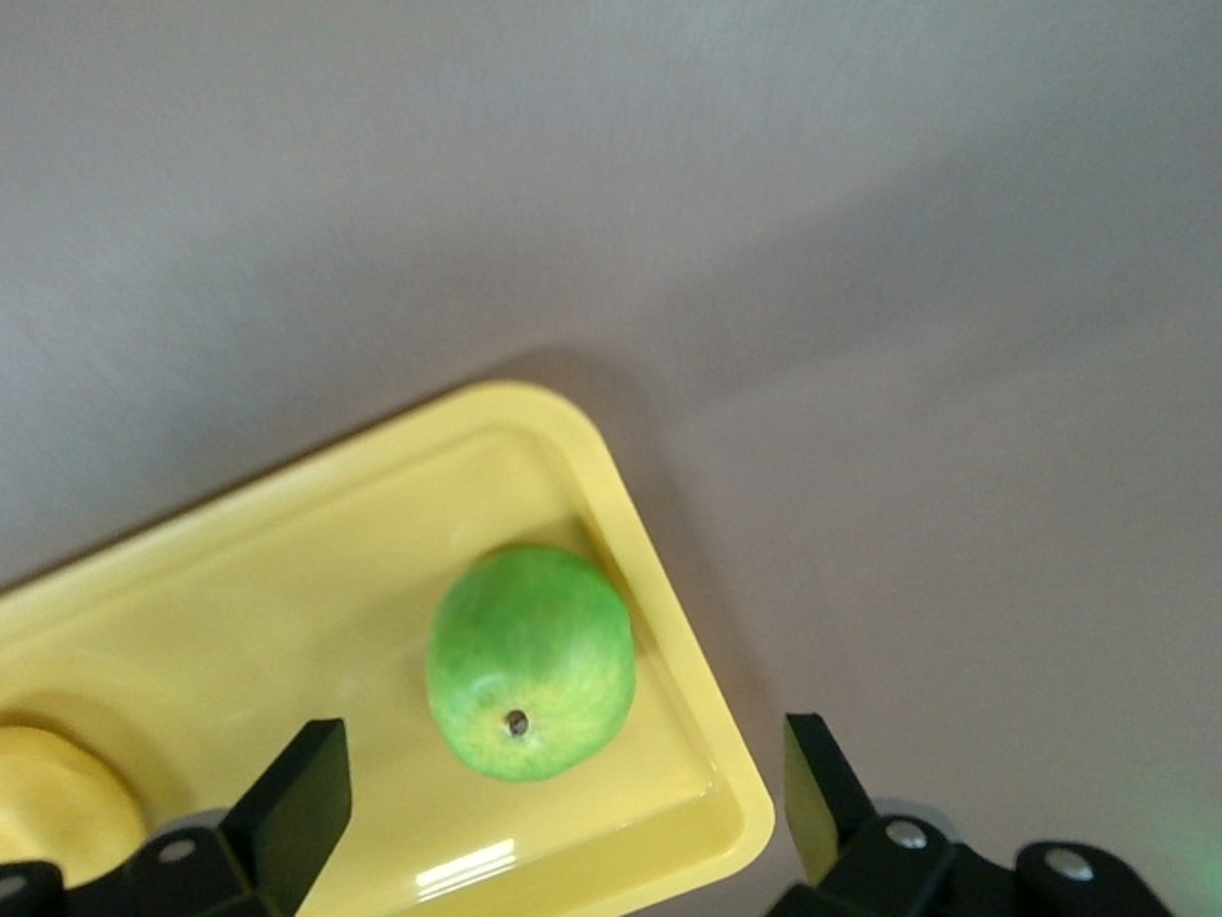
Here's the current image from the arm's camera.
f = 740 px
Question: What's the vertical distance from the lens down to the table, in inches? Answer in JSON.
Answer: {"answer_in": 10.6}

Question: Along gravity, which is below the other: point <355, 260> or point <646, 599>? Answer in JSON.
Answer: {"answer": "point <355, 260>"}

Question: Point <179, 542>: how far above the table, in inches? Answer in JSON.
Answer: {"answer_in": 1.0}

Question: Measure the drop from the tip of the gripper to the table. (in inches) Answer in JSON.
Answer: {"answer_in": 5.6}

